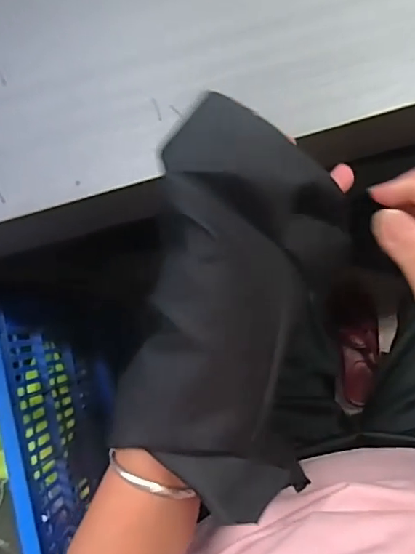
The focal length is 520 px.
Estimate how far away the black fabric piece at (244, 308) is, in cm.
29.8
